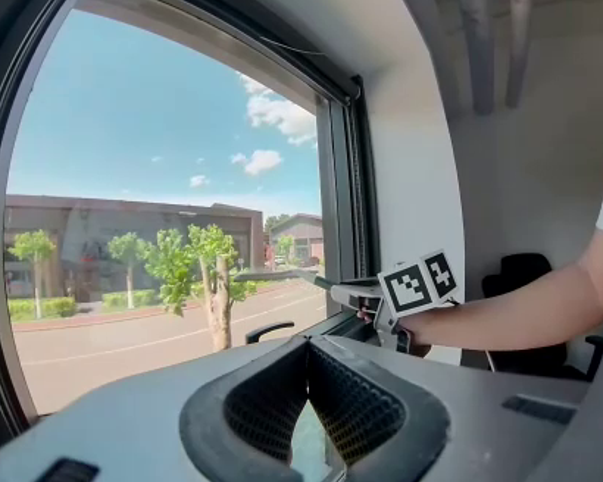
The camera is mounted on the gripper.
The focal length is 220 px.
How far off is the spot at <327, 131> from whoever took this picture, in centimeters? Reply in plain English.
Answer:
The camera sees the spot at <327, 131> at a depth of 72.7 centimeters.
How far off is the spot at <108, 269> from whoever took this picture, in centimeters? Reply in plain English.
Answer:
Looking through the camera, the spot at <108, 269> is about 27.3 centimeters away.
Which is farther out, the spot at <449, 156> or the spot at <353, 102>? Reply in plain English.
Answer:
Of the spot at <449, 156> and the spot at <353, 102>, the one with the larger depth is the spot at <353, 102>.
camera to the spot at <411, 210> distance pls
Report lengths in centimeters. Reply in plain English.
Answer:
In this image, the depth of the spot at <411, 210> is roughly 63.4 centimeters.
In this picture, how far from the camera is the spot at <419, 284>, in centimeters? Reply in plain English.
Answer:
The estimated depth of the spot at <419, 284> from the camera is 25.3 centimeters.
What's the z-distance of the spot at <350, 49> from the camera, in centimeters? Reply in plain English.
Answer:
Judging by eye, the spot at <350, 49> is 56.6 centimeters from the camera.
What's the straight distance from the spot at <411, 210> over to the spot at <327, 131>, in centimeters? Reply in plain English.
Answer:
In the real scene, the spot at <411, 210> and the spot at <327, 131> are separated by 39.5 centimeters, point to point.
